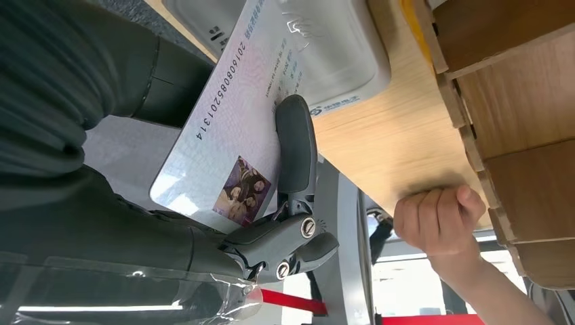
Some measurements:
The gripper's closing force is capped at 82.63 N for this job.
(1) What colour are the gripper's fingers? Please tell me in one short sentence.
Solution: The gripper's fingers are black.
(2) Identify the one closer to the camera: the spot located at x=325, y=54 or point x=403, y=45.
Solution: The spot located at x=325, y=54.
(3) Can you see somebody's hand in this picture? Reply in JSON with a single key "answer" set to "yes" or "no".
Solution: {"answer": "yes"}
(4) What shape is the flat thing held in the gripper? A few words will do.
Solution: Rectangular with rounded corners
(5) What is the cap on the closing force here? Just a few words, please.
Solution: 82.63 N
(6) i need the depth for point x=209, y=26
In metres, please.
Solution: Approx. 0.159 m.
